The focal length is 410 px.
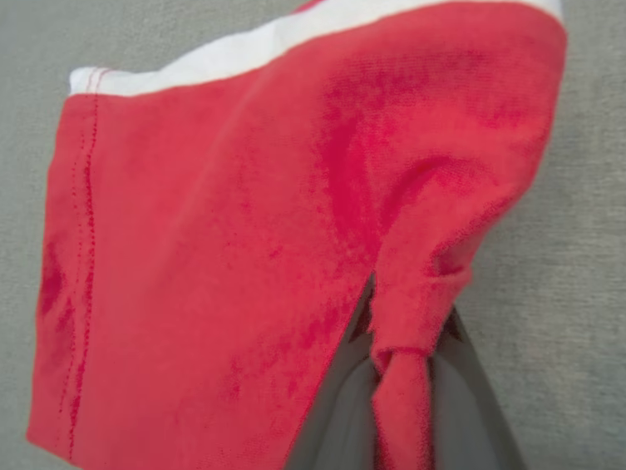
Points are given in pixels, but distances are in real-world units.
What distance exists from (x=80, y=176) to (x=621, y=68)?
0.207m

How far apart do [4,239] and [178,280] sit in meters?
0.146

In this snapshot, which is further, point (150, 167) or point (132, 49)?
point (132, 49)

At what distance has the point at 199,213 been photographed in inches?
5.77

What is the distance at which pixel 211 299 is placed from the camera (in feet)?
0.467

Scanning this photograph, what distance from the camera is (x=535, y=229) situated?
0.368ft

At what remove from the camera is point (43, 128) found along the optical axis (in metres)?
0.249

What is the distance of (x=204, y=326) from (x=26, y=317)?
12.6 cm

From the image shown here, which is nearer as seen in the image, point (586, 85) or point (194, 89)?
point (586, 85)

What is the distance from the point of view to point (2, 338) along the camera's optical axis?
0.735 ft

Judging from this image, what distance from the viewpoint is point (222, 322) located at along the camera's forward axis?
0.138m

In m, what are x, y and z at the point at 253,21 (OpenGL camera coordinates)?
(-0.026, 0.095, -0.190)

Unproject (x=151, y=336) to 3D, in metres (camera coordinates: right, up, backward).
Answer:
(-0.056, -0.036, -0.154)

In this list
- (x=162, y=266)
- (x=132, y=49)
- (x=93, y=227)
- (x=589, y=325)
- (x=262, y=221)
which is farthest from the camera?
(x=132, y=49)

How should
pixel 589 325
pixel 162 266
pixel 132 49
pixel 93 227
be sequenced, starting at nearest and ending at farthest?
pixel 589 325
pixel 162 266
pixel 93 227
pixel 132 49

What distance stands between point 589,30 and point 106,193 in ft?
0.618

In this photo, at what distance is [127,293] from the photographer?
16.4 cm

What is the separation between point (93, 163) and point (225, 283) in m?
0.091

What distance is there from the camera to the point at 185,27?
0.696ft

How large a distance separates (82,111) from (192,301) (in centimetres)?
11.0

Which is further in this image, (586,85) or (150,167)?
(150,167)

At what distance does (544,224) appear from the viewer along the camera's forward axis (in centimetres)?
11.1

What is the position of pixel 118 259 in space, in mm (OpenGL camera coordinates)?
(-74, -10, -171)
